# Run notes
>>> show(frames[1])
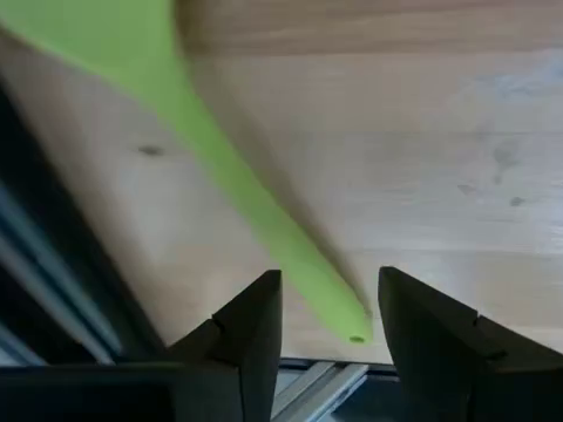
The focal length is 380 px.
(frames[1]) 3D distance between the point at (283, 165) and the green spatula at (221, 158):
20 mm
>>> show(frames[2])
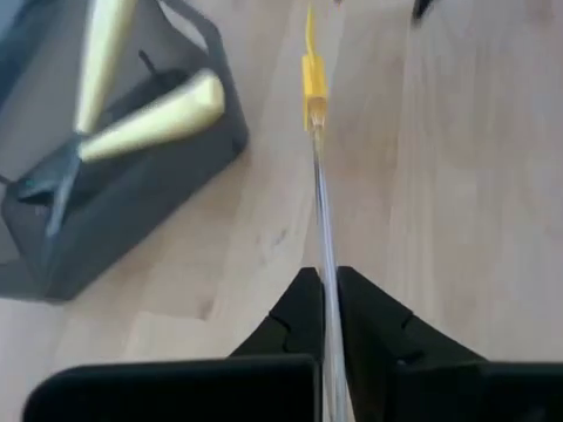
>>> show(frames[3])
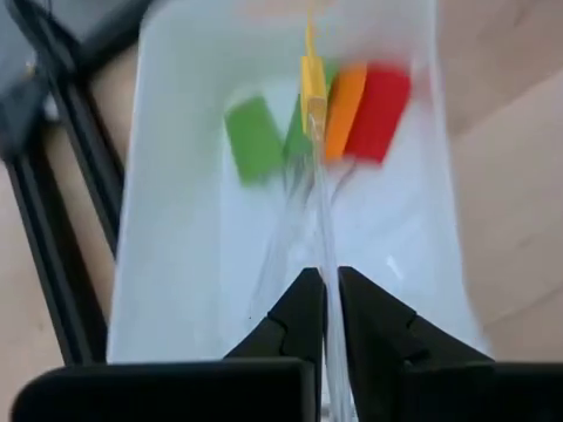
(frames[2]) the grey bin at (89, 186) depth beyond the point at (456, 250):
42 mm
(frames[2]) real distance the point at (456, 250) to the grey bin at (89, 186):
221 mm
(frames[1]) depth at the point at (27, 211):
138 mm
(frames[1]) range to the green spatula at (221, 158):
112 mm
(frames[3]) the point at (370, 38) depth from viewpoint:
236 mm
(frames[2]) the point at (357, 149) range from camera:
240 mm
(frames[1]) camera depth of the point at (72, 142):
123 mm
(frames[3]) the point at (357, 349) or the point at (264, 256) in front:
the point at (357, 349)
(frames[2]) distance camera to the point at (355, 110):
254 mm
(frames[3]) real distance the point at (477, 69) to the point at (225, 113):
157 mm
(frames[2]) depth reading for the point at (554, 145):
211 mm
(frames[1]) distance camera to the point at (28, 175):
131 mm
